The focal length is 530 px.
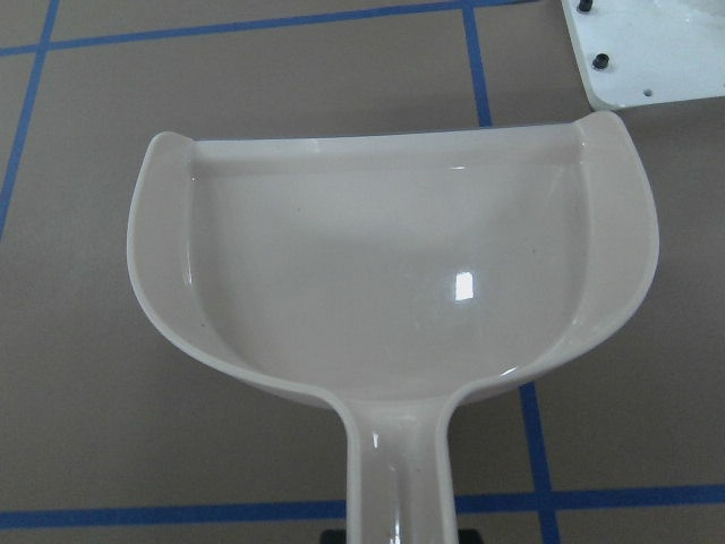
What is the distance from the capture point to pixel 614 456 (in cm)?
31.4

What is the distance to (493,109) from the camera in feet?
1.373

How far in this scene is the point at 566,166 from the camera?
26.1 cm

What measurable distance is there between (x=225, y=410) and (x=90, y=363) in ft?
0.354

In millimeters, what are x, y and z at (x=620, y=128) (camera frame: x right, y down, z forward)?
(116, -66, 237)

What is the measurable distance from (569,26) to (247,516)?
1.458ft

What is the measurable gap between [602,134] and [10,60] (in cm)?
51.9

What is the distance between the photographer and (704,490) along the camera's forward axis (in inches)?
11.94

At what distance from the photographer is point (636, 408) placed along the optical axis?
1.061 feet

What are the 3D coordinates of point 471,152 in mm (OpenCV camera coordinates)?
(54, -61, 264)

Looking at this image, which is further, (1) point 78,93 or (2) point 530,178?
(1) point 78,93

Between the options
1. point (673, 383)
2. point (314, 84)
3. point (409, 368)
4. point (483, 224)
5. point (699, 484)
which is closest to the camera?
point (409, 368)

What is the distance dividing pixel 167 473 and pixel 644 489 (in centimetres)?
29.2

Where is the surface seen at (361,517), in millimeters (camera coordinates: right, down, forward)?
(0, 67, 146)

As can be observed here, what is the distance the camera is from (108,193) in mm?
425

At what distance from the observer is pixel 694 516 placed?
29.9 centimetres

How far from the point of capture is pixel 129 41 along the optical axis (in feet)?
1.582

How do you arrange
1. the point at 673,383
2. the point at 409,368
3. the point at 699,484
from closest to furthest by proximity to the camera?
the point at 409,368 < the point at 699,484 < the point at 673,383

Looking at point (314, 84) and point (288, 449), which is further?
point (314, 84)

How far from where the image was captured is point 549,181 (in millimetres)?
259

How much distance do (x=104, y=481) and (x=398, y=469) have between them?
269mm

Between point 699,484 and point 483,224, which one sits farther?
point 699,484

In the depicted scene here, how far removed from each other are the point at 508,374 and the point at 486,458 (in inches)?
6.82
